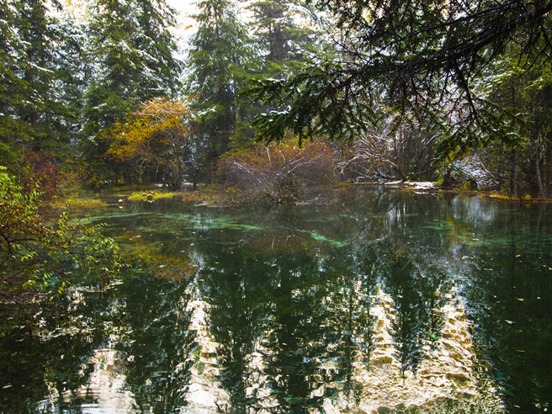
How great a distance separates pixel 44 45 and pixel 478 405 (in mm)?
27419

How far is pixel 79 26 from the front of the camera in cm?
3098

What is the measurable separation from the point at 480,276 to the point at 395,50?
5316 mm

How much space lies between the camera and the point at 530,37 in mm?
3080

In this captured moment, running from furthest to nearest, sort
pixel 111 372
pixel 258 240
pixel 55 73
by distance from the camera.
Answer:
1. pixel 55 73
2. pixel 258 240
3. pixel 111 372

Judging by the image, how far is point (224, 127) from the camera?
28.5m

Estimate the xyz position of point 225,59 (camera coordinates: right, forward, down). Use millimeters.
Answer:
(-2916, 27399, -8829)

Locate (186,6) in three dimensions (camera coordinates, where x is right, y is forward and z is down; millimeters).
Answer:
(-10577, 56149, -24306)

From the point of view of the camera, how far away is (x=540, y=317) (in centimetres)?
577

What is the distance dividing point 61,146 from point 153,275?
1846 centimetres

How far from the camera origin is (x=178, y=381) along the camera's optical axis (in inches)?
186

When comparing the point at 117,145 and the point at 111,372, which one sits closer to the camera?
the point at 111,372

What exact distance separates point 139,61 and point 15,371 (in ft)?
81.7

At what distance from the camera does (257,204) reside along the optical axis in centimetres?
2041

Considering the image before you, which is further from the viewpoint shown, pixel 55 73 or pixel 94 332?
pixel 55 73

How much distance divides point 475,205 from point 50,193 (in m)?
15.5

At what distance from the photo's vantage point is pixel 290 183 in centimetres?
2094

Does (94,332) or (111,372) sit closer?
(111,372)

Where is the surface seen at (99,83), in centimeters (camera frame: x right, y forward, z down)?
(-1019, 2745, -718)

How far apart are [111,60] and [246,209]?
1427 centimetres

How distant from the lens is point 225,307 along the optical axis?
6.93 m

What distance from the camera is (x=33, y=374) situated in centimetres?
488

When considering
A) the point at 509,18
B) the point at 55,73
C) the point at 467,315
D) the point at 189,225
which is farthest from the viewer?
the point at 55,73
